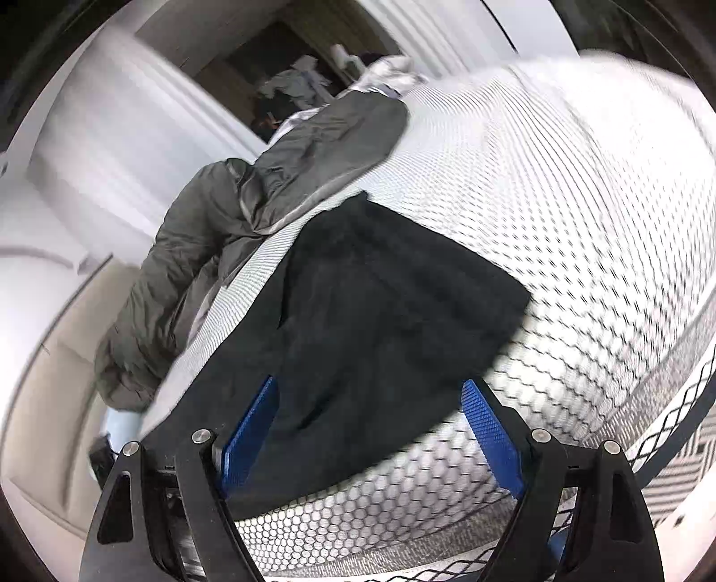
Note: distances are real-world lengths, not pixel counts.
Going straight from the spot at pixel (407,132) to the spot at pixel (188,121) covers 1951 mm.
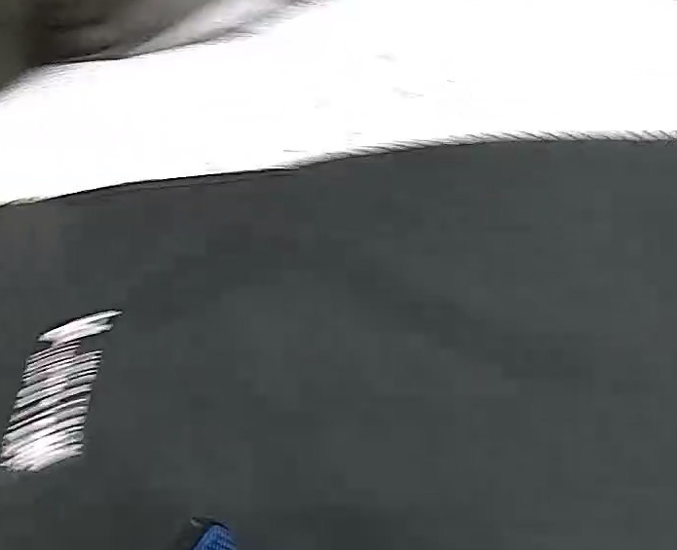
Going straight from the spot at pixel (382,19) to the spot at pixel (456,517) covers 410 mm.
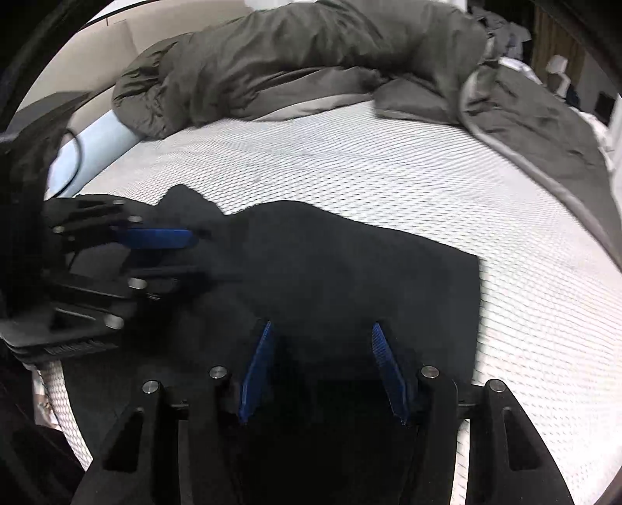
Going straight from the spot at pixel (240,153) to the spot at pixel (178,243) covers 232 mm.
